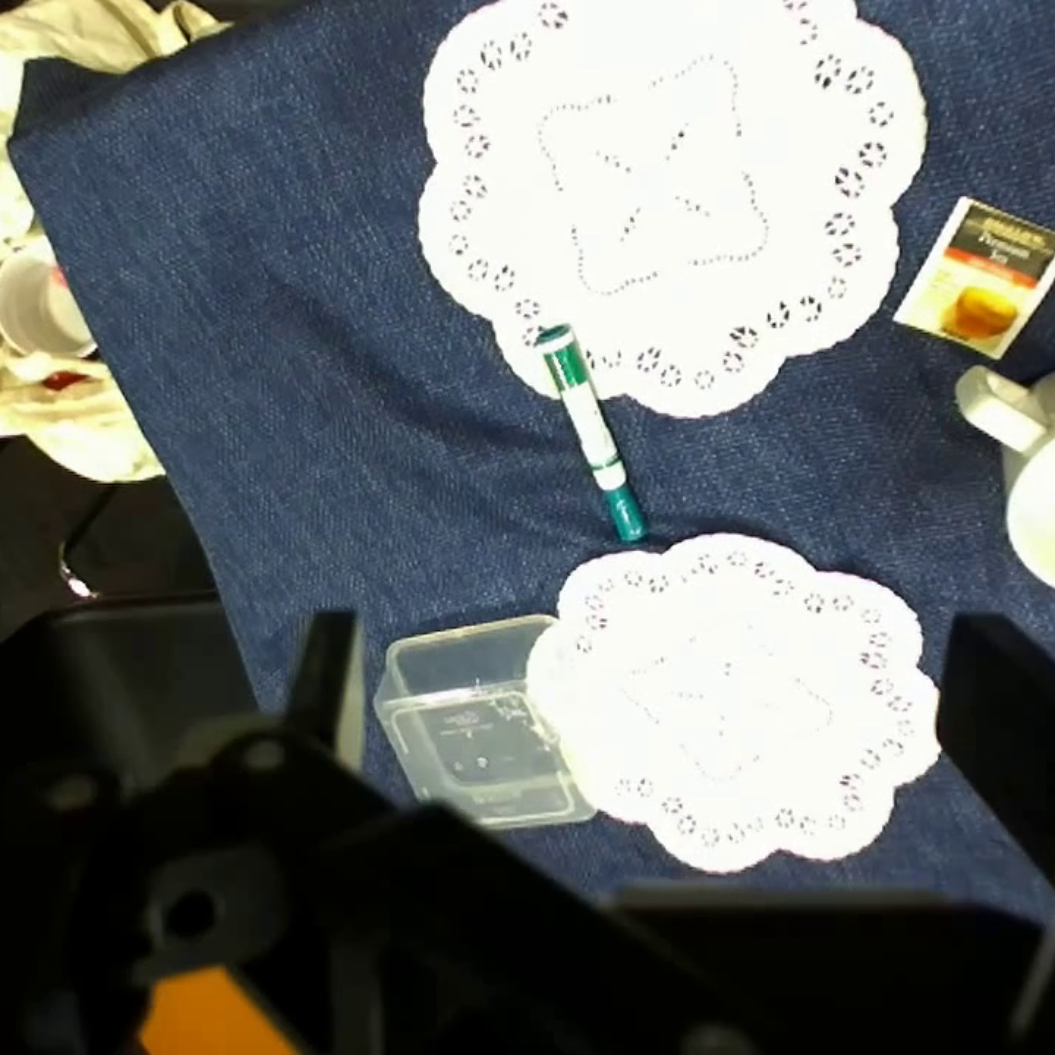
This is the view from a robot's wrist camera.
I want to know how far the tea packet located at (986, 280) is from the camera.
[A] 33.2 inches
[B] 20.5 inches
B
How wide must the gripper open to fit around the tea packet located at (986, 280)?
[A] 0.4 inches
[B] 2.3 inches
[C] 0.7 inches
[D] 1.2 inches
B
